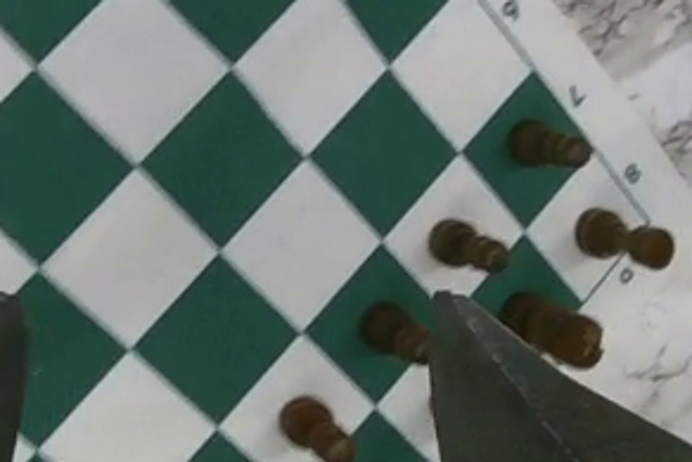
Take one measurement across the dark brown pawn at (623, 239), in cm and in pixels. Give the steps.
True size ≈ 3.2 cm
Edges: (577, 227), (674, 252)
Size in pixels = √((674 - 577)² + (252 - 227)²) = 100 px
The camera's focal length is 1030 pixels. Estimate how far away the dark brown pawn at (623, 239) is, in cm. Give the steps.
Distance from the camera = focal length × true size / size in pixels = 1030 × 3.2 / 100 = 33.0 cm
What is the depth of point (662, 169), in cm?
35.1
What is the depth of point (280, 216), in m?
0.298
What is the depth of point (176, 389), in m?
0.294
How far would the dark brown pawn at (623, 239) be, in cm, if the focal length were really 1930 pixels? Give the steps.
Distance from the camera = focal length × true size / size in pixels = 1930 × 3.2 / 100 = 61.8 cm
